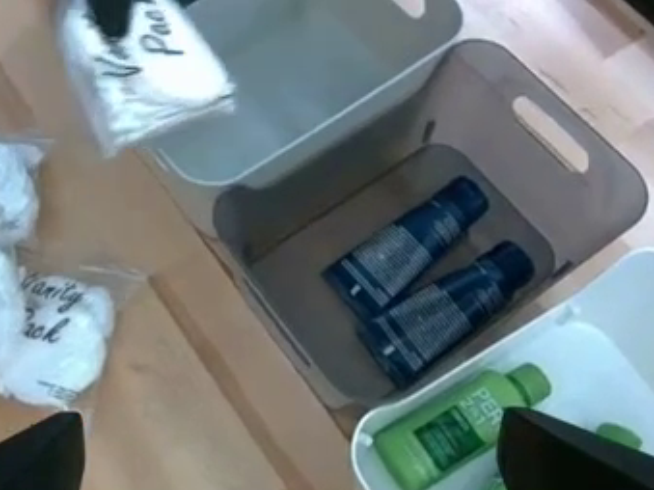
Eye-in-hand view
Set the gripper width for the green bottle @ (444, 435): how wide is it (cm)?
3.4
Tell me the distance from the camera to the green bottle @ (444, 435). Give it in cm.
33.0
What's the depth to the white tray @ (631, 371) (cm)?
36.4
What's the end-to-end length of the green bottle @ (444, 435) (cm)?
10.1
